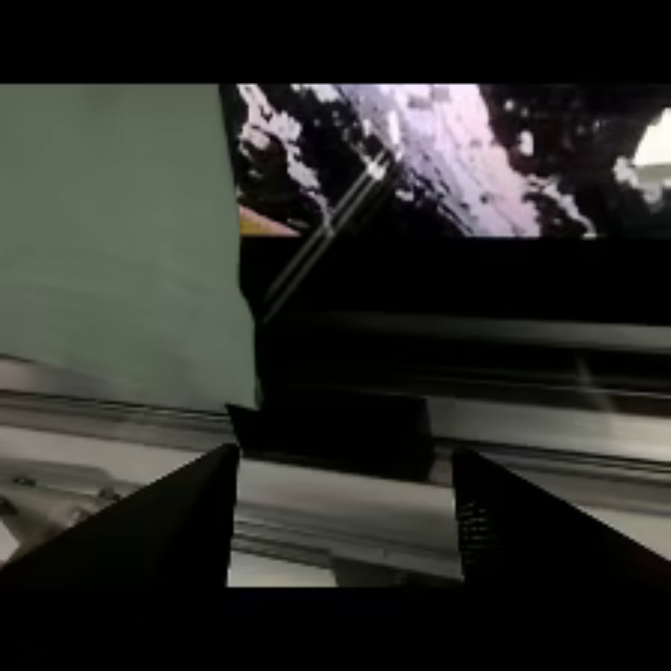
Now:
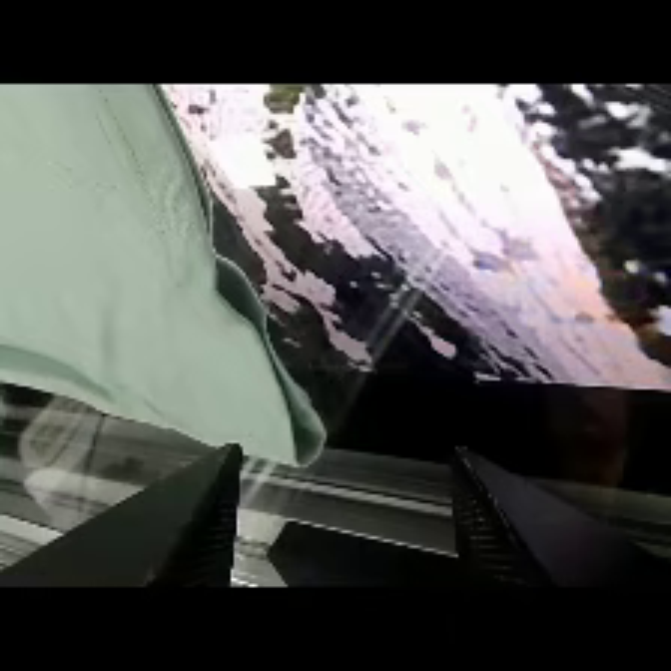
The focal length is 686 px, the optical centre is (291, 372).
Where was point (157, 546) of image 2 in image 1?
on the gripper
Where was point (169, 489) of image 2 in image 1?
on the gripper
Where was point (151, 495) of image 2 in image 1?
on the gripper
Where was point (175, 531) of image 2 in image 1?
on the gripper
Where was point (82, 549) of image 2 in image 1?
on the gripper
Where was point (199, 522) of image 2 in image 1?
on the gripper
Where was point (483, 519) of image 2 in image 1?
on the gripper
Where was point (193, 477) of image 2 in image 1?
on the gripper
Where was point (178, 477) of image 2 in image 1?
on the gripper
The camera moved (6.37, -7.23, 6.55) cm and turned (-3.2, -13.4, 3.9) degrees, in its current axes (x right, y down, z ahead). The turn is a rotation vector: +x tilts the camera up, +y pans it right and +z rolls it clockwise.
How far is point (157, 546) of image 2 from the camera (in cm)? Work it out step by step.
Match in image 1: it moves with the camera, so can't triangulate
Depth by eye: about 12.4 cm
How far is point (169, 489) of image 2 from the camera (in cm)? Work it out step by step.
Match in image 1: it moves with the camera, so can't triangulate
Depth by eye: about 14.2 cm
